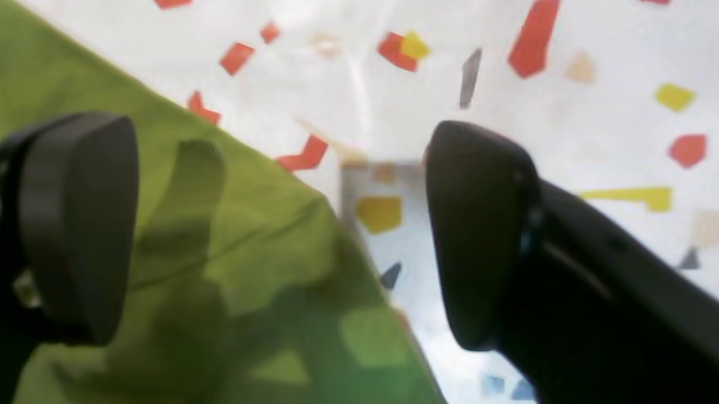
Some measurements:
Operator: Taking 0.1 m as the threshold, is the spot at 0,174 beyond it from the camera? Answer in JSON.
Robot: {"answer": false}
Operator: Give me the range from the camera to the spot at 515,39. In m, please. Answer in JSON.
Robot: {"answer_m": 0.15}
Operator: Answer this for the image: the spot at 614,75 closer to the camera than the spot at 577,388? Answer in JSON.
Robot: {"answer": false}
